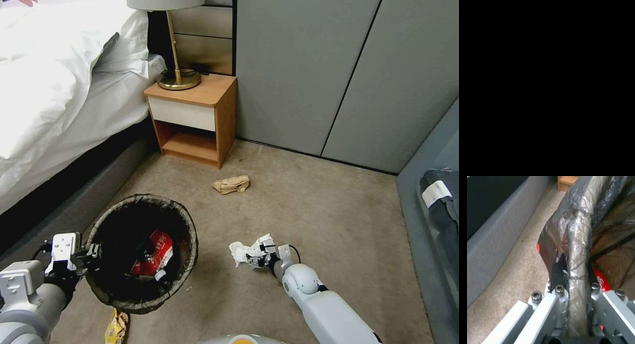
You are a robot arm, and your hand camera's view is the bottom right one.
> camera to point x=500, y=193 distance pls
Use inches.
I'd say 18.9 in.
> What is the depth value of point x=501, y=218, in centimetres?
Roughly 50.6 cm from the viewpoint.
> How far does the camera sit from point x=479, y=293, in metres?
Roughly 0.533 m from the viewpoint.
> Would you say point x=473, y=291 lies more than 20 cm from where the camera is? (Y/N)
Y.
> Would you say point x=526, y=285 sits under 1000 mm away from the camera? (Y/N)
Y.
